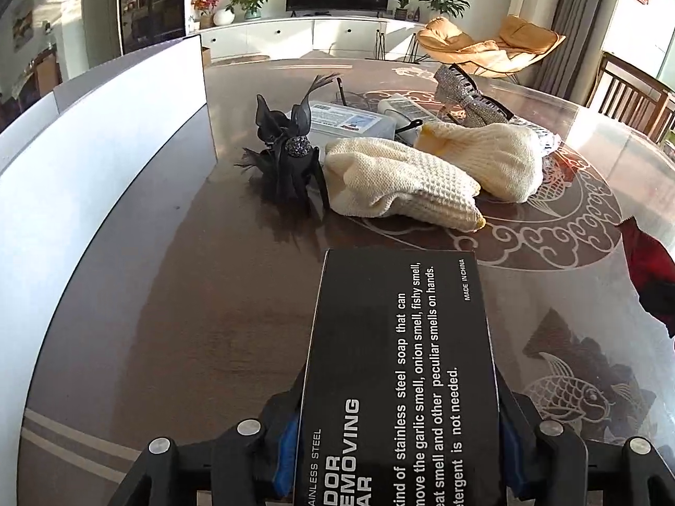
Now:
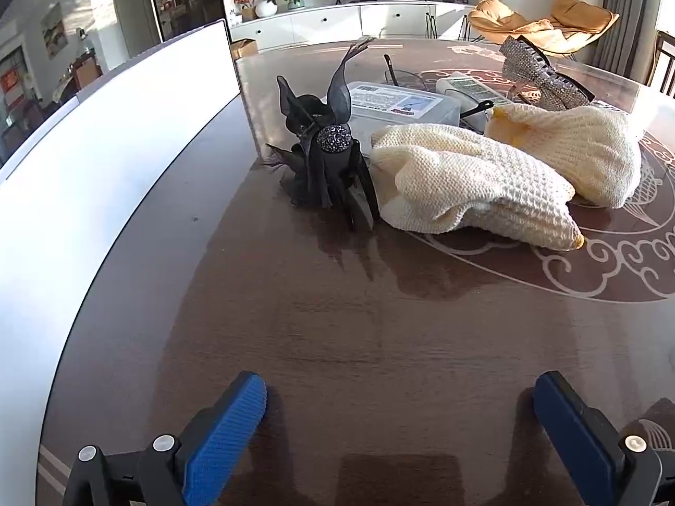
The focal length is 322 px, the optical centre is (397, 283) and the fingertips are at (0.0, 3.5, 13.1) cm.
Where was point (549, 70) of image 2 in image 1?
[474, 93]
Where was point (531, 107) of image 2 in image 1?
[452, 125]
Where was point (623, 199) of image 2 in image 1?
[526, 195]
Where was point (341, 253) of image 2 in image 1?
[294, 237]
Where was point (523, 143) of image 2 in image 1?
[444, 153]
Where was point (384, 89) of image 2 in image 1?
[335, 109]
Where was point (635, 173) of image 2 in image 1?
[536, 174]
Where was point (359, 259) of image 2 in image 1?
[309, 242]
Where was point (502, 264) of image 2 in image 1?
[422, 241]
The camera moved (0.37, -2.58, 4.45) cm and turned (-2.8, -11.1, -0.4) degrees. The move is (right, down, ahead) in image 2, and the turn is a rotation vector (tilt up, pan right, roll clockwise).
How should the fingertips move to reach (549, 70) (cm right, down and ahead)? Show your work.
Same point in image 1: (474, 93)
Lens distortion: too large to triangulate
Estimated depth ≈ 19.9 cm
Right of the camera ≈ 12.5 cm
Down from the camera ≈ -17.5 cm
From the fingertips = (right, down, depth) - fingertips = (12.5, -17.5, 19.9) - (0.0, 3.5, 13.1) = (12.5, -21.0, 6.8) cm
Between the fingers? no
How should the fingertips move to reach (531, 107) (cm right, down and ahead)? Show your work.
Same point in image 1: (452, 125)
Lens distortion: too large to triangulate
Estimated depth ≈ 15.8 cm
Right of the camera ≈ 8.0 cm
Down from the camera ≈ -10.5 cm
From the fingertips = (right, down, depth) - fingertips = (8.0, -10.5, 15.8) - (0.0, 3.5, 13.1) = (8.0, -14.0, 2.7) cm
Between the fingers? no
